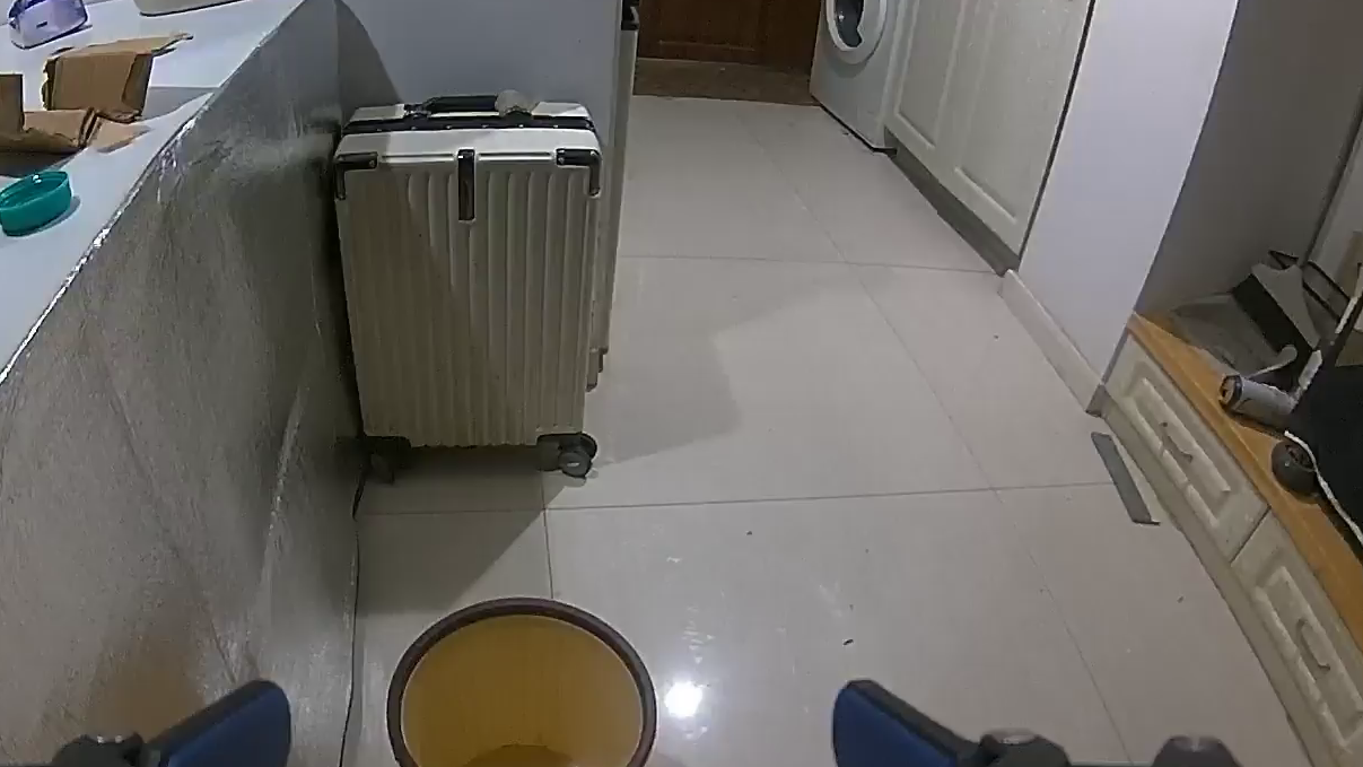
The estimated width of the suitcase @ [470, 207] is 13.4 inches.
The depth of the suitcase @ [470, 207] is 40.0 inches.
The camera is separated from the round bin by 36.5 inches.
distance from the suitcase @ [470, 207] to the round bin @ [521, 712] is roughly 24.2 inches
